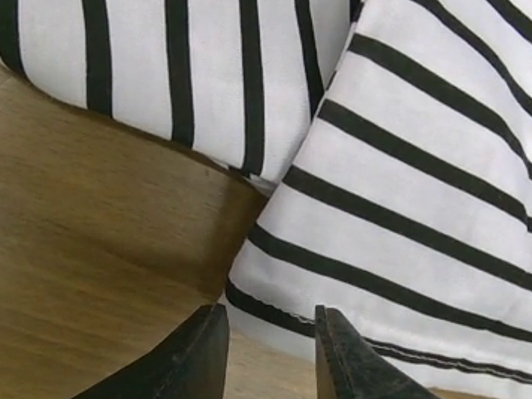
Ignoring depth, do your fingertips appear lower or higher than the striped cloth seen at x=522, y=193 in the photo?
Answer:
lower
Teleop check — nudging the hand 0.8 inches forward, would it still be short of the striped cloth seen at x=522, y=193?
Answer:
yep
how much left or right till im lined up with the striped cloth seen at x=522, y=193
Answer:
right 7.8 centimetres
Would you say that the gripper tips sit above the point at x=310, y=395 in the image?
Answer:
yep
